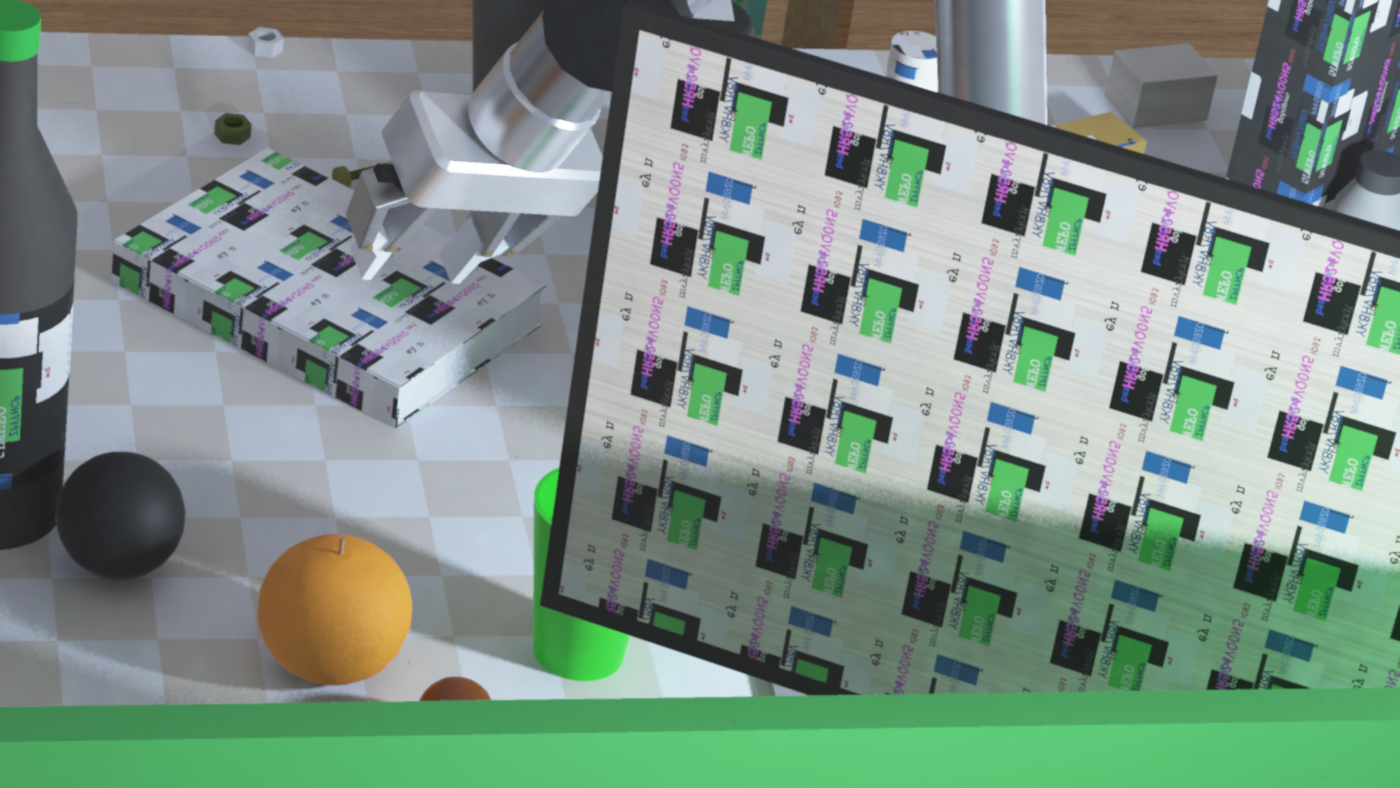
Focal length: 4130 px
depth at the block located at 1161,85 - 265 centimetres
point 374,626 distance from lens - 206 centimetres
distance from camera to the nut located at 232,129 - 250 centimetres
